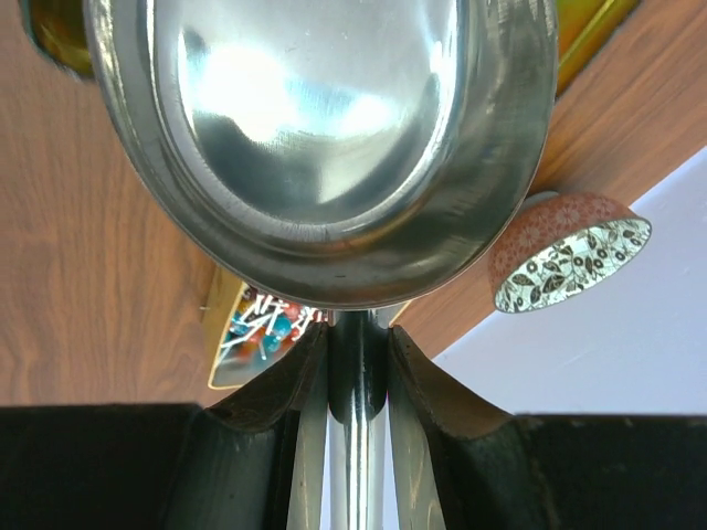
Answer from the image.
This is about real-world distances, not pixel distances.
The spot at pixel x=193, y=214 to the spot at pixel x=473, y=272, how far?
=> Looks like 33.5 cm.
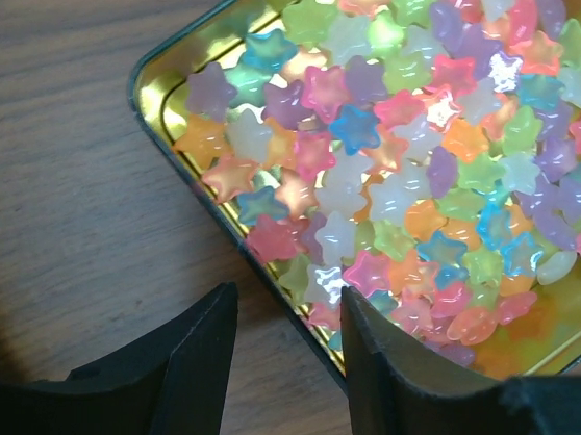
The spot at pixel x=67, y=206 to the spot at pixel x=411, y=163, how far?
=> Looks like 14.1 cm.
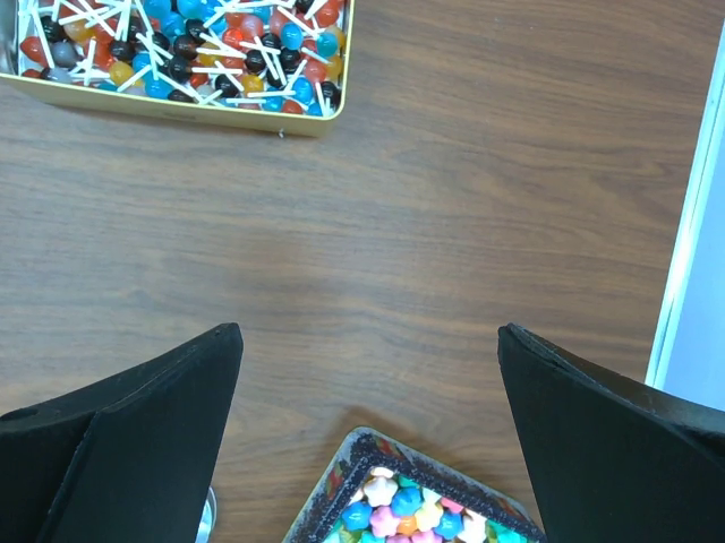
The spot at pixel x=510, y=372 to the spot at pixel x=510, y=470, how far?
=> Looks like 27.0 cm.
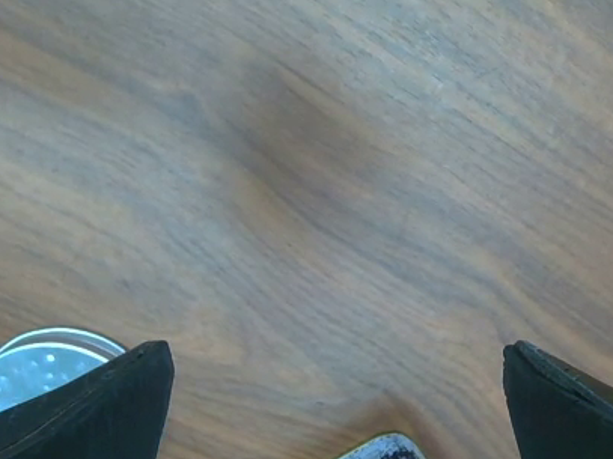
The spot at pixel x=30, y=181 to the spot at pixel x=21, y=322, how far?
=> Looks like 6.5 cm.
